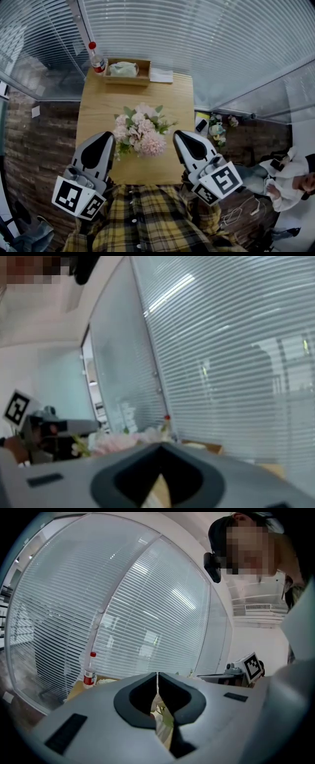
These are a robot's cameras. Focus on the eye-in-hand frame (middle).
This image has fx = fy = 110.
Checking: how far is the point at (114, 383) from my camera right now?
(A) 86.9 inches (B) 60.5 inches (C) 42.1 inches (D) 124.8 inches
(C) 42.1 inches
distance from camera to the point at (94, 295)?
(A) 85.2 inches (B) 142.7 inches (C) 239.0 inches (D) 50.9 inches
(D) 50.9 inches
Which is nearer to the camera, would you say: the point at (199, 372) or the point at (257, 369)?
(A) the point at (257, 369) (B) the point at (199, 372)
(A) the point at (257, 369)
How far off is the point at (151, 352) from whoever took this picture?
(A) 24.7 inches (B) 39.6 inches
(A) 24.7 inches
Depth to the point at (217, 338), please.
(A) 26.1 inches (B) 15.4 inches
(B) 15.4 inches
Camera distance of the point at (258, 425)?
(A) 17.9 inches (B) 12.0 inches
(B) 12.0 inches
